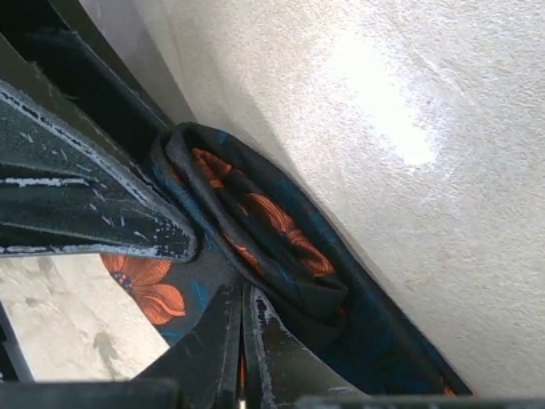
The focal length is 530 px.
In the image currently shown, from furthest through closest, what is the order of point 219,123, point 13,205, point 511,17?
point 219,123 > point 13,205 > point 511,17

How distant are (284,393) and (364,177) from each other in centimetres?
8.5

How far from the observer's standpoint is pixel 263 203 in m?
0.155

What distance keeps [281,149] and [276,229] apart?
0.026 meters

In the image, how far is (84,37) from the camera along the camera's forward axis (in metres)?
0.151

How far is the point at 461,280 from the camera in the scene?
137 millimetres

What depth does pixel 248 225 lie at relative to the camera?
148mm

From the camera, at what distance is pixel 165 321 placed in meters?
0.160

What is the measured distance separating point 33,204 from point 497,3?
130 millimetres

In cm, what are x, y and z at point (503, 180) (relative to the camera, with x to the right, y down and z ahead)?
(5.5, -0.6, 12.9)

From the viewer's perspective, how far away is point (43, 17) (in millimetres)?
147

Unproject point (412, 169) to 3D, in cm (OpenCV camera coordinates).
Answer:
(3.7, -0.9, 14.1)

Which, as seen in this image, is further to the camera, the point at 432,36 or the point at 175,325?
the point at 175,325

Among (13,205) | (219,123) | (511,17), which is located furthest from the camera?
(219,123)

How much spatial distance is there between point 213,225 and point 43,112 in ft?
0.171

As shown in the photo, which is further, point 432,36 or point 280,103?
point 280,103

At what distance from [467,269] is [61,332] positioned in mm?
195

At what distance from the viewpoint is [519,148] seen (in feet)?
0.414

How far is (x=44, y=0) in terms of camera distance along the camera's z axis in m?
0.145

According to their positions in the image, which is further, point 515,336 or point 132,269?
point 132,269

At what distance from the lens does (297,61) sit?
0.157m

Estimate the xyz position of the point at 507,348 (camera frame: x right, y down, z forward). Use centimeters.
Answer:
(5.9, 3.6, 13.2)

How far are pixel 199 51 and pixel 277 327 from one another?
0.105 metres
